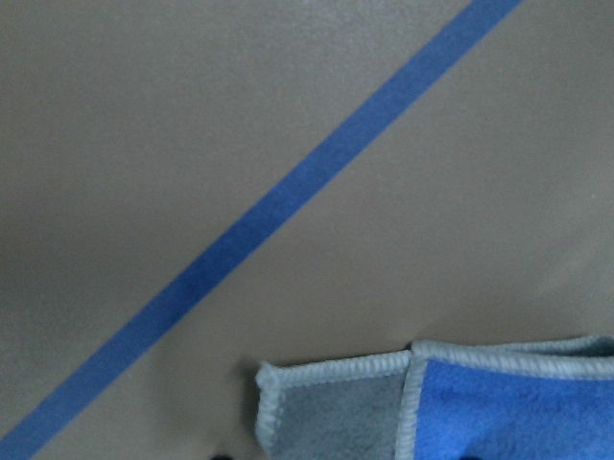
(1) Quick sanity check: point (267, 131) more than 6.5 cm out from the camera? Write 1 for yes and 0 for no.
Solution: 1
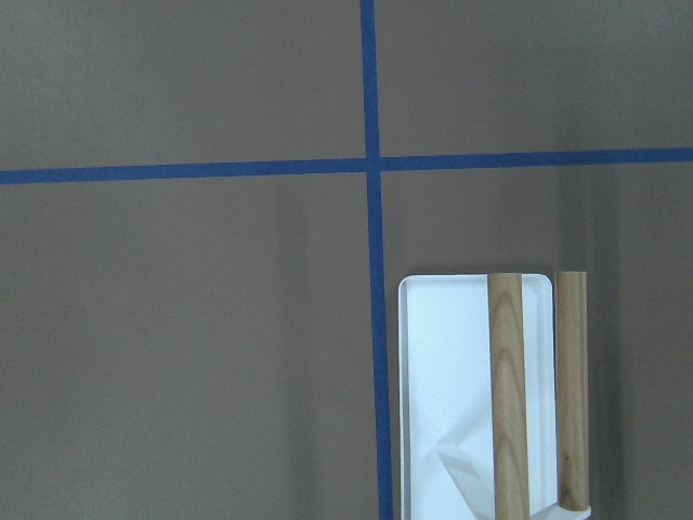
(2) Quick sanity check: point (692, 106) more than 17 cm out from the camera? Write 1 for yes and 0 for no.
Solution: 1
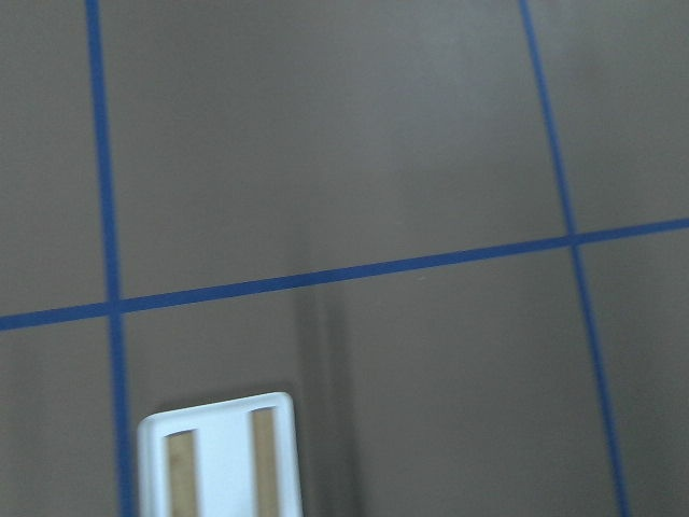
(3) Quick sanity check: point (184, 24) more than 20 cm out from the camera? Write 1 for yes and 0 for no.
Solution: 1
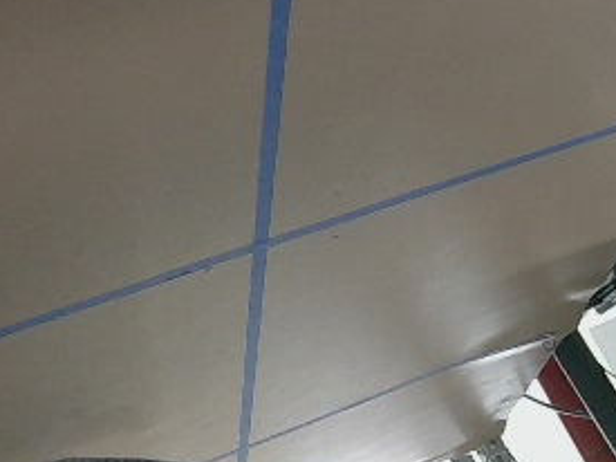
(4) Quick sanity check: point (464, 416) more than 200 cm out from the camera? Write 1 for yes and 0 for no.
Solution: 0
